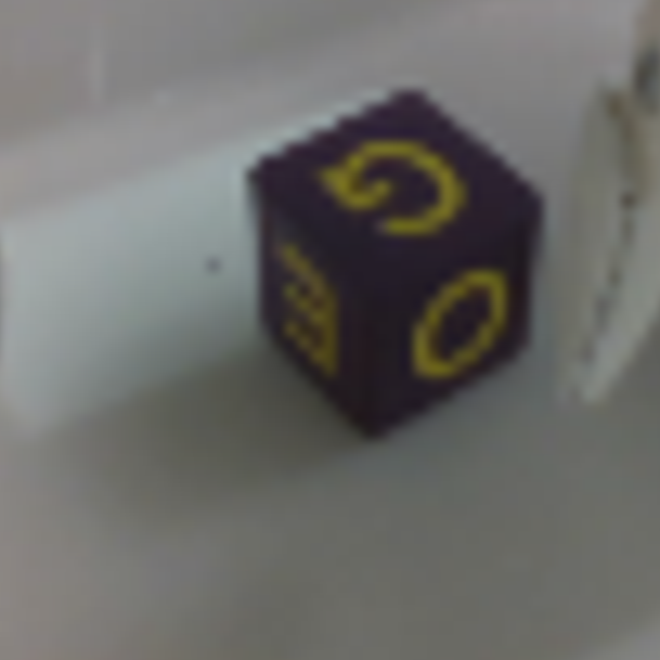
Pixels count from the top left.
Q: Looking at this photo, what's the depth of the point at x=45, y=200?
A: 10.3 in.
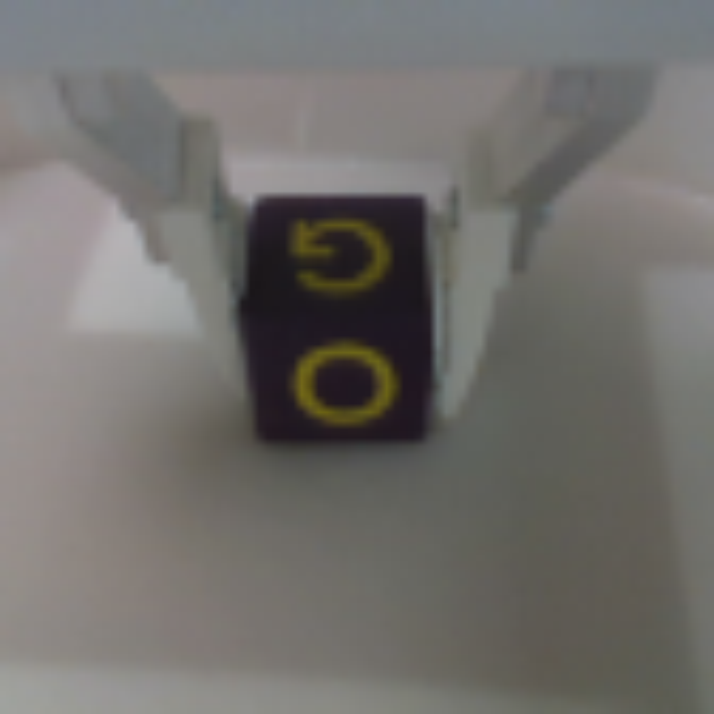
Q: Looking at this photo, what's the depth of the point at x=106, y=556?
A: 6.5 in.
